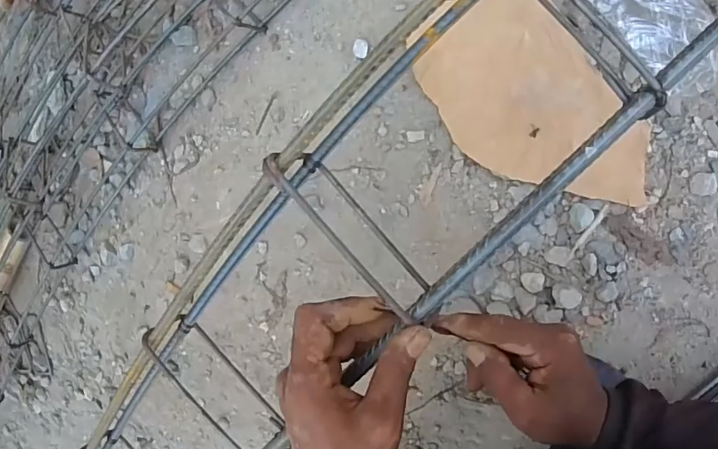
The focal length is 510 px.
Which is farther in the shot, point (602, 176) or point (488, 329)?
point (602, 176)

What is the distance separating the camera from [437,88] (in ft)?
1.759

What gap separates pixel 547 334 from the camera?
0.999 ft

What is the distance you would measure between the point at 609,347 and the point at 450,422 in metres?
0.209

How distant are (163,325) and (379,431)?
201mm

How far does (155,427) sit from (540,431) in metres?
0.667

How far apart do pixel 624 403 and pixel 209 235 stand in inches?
20.74

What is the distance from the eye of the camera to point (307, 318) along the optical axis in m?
0.275

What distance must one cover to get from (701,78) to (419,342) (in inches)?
14.93

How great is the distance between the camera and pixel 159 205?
68.8 cm

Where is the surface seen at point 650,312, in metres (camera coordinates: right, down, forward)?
(0.314, 0.093, 0.485)

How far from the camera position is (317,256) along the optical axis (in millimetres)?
609

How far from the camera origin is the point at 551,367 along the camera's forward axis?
0.991 feet

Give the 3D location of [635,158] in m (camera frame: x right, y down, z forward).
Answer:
(0.283, -0.074, 0.473)

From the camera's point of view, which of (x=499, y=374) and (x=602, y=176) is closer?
(x=499, y=374)

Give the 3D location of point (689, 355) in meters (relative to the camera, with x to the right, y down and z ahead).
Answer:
(0.360, 0.141, 0.465)

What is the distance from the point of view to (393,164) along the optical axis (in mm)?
562

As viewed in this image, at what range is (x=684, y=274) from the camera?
1.543 ft

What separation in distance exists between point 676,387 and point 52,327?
39.53 inches

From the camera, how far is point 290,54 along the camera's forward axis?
594 millimetres
